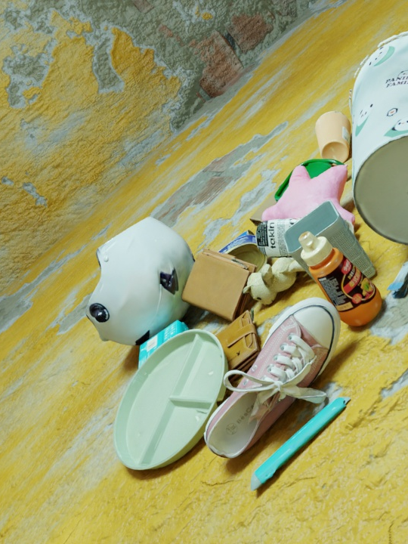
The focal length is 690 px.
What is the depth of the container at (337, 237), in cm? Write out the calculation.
Edges: (320, 205), (372, 278)
Real span across the line of sight ≈ 13.3 cm
Span in the image = sqrt((372 - 320)^2 + (278 - 205)^2) = 90 px
Distance from the camera = focal length * real span / span in the image = 690 * 13.3 / 90 = 102.0 cm
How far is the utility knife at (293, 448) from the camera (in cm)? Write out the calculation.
Edges: (250, 486), (345, 397)
Real span across the line of sight ≈ 15.4 cm
Span in the image = sqrt((345 - 250)^2 + (486 - 397)^2) = 130 px
Distance from the camera = focal length * real span / span in the image = 690 * 15.4 / 130 = 81.7 cm
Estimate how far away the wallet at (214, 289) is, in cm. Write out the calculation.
Edges: (187, 279), (244, 302)
Real span across the line of sight ≈ 10.7 cm
Span in the image = sqrt((244 - 187)^2 + (302 - 279)^2) = 61 px
Distance from the camera = focal length * real span / span in the image = 690 * 10.7 / 61 = 121.0 cm
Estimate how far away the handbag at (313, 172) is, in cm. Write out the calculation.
Edges: (274, 198), (340, 161)
Real span across the line of sight ≈ 14.7 cm
Span in the image = sqrt((340 - 274)^2 + (198 - 161)^2) = 76 px
Distance from the camera = focal length * real span / span in the image = 690 * 14.7 / 76 = 133.5 cm
